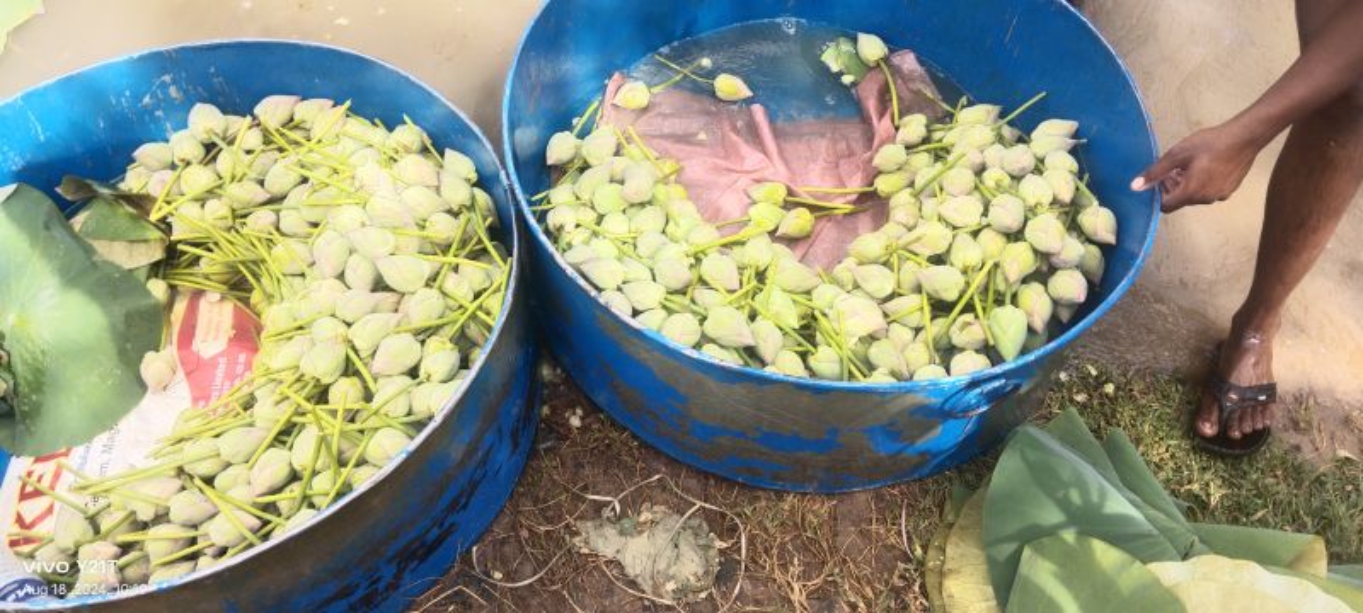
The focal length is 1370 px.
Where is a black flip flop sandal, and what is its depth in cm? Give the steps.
Position in the image: (1229, 414)
Edge pixels: (1219, 453), (1249, 385)
Size in pixels = √((1249 − 1219)² + (453 − 385)²) = 74 px
Real size ≈ 11.4 cm
Depth = focal length × real size ÷ size in pixels = 1370 × 11.4 ÷ 74 = 211.1 cm
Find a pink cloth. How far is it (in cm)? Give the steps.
Position in the image: (779, 150)
Edge pixels: (602, 120), (939, 113)
Size in pixels = √((939 − 602)² + (120 − 113)²) = 337 px
Real size ≈ 53.4 cm
Depth = focal length × real size ÷ size in pixels = 1370 × 53.4 ÷ 337 = 217.1 cm
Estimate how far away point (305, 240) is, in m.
1.885
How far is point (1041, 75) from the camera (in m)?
2.131
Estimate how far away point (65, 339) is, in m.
1.829
